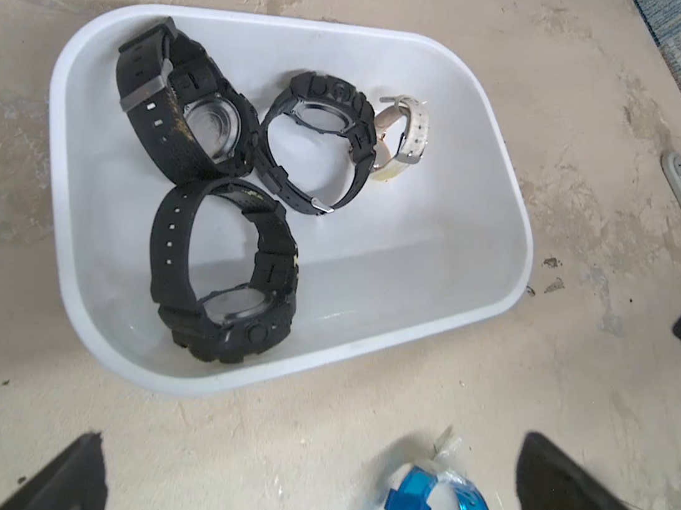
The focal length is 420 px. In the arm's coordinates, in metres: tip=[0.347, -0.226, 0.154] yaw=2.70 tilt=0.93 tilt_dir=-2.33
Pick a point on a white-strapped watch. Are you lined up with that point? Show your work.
White-strapped watch: at (401, 129)
Where the gripper would land, going straight down: (209, 423)
Offset right in the image: about 0.096 m
Offset up in the image: about 0.156 m
Image right, in the arm's axes = (cos(yaw), sin(yaw)) = (cos(2.70), sin(2.70)) = (-0.904, 0.427)
Image up, in the arm's axes = (-sin(yaw), cos(yaw)) = (-0.427, -0.904)
Move = offset right * image right + offset up * image up = 0.096 * (-0.904, 0.427) + 0.156 * (-0.427, -0.904) = (-0.153, -0.100) m
Goal = tip + move = (0.347, -0.226) + (-0.153, -0.100) = (0.194, -0.326) m
Length of the move = sqrt((-0.153)^2 + (-0.100)^2) = 0.183 m
Lined up (within 0.02 m)? 0.183 >= 0.02, so no
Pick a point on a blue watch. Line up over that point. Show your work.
Blue watch: at (408, 504)
Where the gripper would land, going straight down: (209, 423)
Offset right in the image: about 0.100 m
Offset up in the image: about -0.036 m
Image right, in the arm's axes = (cos(yaw), sin(yaw)) = (cos(2.70), sin(2.70)) = (-0.904, 0.427)
Image up, in the arm's axes = (-sin(yaw), cos(yaw)) = (-0.427, -0.904)
Move = offset right * image right + offset up * image up = 0.100 * (-0.904, 0.427) + (-0.036) * (-0.427, -0.904) = (-0.075, 0.075) m
Goal = tip + move = (0.347, -0.226) + (-0.075, 0.075) = (0.272, -0.151) m
Length of the move = sqrt((-0.075)^2 + 0.075^2) = 0.106 m
Lined up before moving (within 0.02 m)? 0.106 >= 0.02, so no
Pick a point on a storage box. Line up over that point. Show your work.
Storage box: at (415, 239)
Where the gripper would land, going straight down: (209, 423)
Offset right in the image: about 0.129 m
Offset up in the image: about 0.106 m
Image right, in the arm's axes = (cos(yaw), sin(yaw)) = (cos(2.70), sin(2.70)) = (-0.904, 0.427)
Image up, in the arm's axes = (-sin(yaw), cos(yaw)) = (-0.427, -0.904)
Move = offset right * image right + offset up * image up = 0.129 * (-0.904, 0.427) + 0.106 * (-0.427, -0.904) = (-0.162, -0.041) m
Goal = tip + move = (0.347, -0.226) + (-0.162, -0.041) = (0.185, -0.267) m
Length of the move = sqrt((-0.162)^2 + (-0.041)^2) = 0.167 m
Lined up before moving (within 0.02 m)? 0.167 >= 0.02, so no
